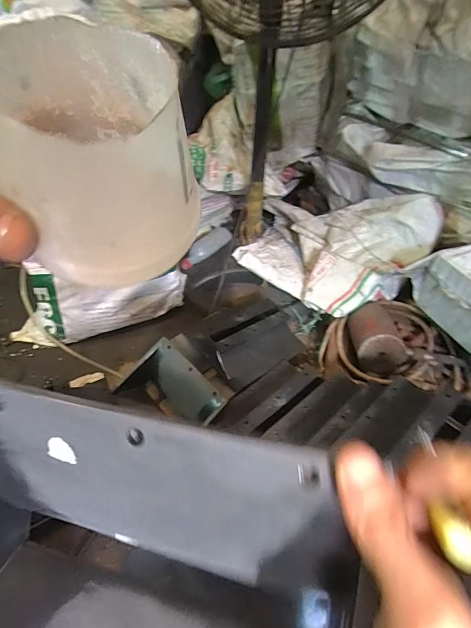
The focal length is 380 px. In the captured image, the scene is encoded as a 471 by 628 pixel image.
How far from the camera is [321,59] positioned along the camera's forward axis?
45.24 inches

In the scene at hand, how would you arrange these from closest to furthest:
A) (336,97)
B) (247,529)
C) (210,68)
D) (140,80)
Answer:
(140,80) < (247,529) < (336,97) < (210,68)

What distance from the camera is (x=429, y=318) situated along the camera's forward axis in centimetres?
99.8

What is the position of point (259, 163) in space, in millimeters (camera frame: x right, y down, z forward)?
(66, -425, 1062)

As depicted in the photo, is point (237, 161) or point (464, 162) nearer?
point (464, 162)

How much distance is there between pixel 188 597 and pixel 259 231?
107.2cm

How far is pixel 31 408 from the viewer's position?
0.20m

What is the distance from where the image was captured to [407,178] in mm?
1073

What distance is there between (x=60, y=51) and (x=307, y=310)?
1038mm

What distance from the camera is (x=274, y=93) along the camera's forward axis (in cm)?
107.5

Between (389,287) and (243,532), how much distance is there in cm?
96.8

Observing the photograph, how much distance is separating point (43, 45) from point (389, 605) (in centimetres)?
25.4

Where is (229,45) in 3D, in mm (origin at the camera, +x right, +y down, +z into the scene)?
(-20, -925, 1301)

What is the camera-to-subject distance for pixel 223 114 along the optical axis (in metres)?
1.44

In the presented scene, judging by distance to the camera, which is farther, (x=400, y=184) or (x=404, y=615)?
(x=400, y=184)

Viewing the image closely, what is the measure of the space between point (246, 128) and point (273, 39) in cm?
44.5

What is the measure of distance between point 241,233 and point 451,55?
26.84 inches

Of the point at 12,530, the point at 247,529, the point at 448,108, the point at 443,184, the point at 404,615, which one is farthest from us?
the point at 443,184

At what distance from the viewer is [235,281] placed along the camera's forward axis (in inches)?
47.57

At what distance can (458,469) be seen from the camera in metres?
0.17

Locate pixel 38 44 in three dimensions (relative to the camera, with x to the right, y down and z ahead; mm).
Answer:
(-84, -115, 160)

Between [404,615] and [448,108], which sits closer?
[404,615]

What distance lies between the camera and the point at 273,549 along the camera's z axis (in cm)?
18.0
